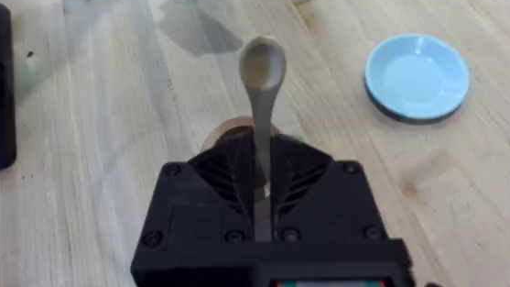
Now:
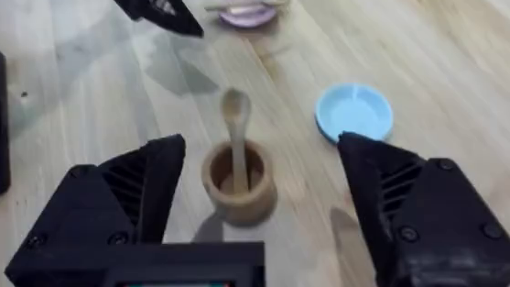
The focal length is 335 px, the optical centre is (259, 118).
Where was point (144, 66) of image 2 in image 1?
[157, 19]
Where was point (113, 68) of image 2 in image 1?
[124, 22]
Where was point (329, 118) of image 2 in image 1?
[382, 80]
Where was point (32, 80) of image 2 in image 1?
[38, 37]
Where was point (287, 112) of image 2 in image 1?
[327, 72]
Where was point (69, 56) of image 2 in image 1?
[76, 8]
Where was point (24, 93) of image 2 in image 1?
[30, 53]
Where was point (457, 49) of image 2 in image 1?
out of view
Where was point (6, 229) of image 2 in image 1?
[13, 205]
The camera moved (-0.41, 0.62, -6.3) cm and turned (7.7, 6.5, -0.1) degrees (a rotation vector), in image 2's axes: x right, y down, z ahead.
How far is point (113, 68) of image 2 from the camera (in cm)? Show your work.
In image 1: (124, 22)
Lens distortion: small
With the camera's turn undone = (124, 22) rotated by (-7.7, -6.5, 0.1) degrees = (82, 65)
Disparity in x = 82 − 113 = -31 px
Pixels from centre = 82 − 259 = -177 px
Depth = (focal length × move right − pixels from centre × move ahead) ÷ disparity = (335 × (-0.41) − (-177) × (-6.3)) ÷ (-31) = (-137.35 − 1115.1) ÷ (-31) = -1252.45 ÷ (-31) = 40.4 cm
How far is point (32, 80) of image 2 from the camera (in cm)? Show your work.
In image 1: (38, 37)
Lens distortion: small
With the camera's turn undone = (38, 37) rotated by (-7.7, -6.5, 0.1) degrees = (-15, 78)
Disparity in x = -15 − 32 = -47 px
Pixels from centre = -15 − 259 = -274 px
Depth = (focal length × move right − pixels from centre × move ahead) ÷ disparity = (335 × (-0.41) − (-274) × (-6.3)) ÷ (-47) = (-137.35 − 1726.2) ÷ (-47) = -1863.55 ÷ (-47) = 39.6 cm
